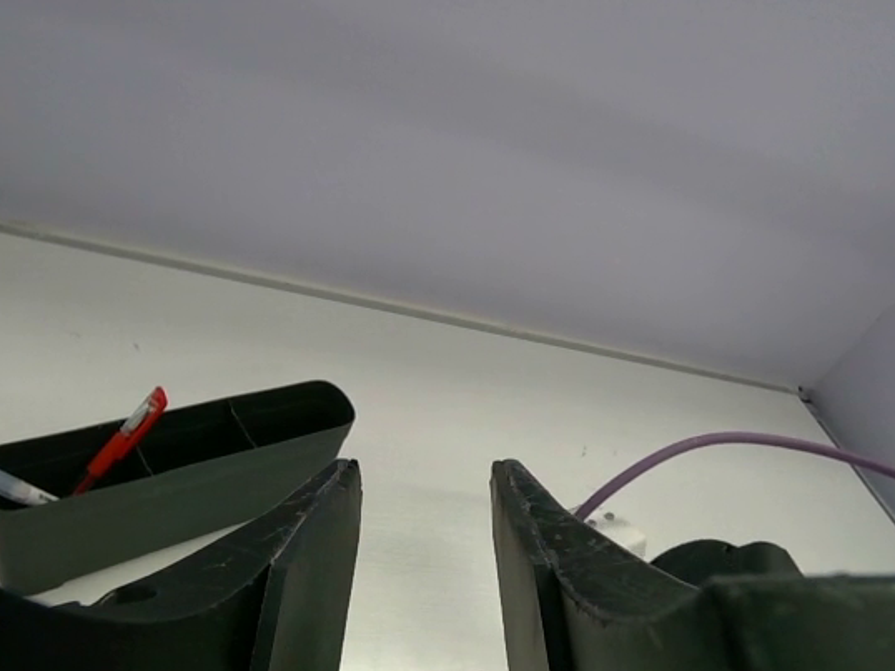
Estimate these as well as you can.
fingers to the black container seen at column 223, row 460 how far
Answer in a sentence. Answer: The black container is 11.9 inches away.
Does the red pen seen at column 132, row 432 lie closer than 20 inches to the tips of the claw? Answer: yes
